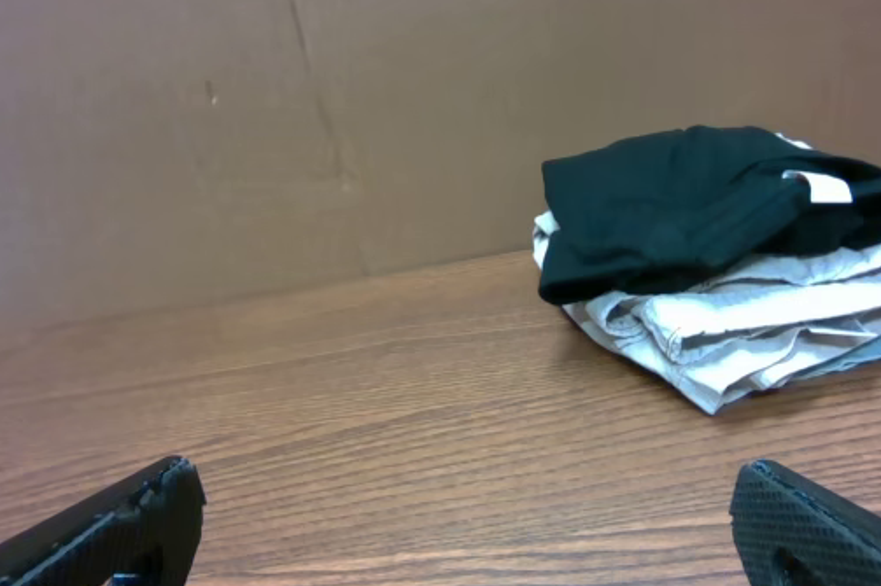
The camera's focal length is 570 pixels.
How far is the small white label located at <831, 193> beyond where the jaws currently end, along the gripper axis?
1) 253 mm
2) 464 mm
1) 253 mm
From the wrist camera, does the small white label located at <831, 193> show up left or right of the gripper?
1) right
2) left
1) right
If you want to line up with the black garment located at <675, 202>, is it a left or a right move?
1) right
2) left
1) right
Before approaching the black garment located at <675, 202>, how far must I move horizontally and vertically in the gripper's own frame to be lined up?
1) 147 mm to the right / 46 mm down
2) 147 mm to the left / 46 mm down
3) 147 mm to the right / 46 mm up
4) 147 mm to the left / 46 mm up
1) 147 mm to the right / 46 mm down
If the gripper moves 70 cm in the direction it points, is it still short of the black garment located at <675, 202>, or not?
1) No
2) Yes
1) No
